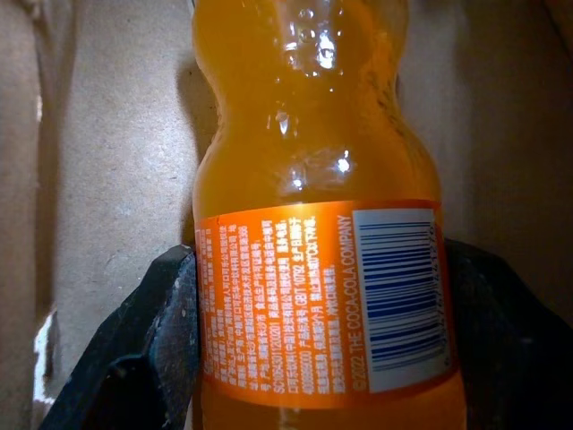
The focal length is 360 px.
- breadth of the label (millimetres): 36
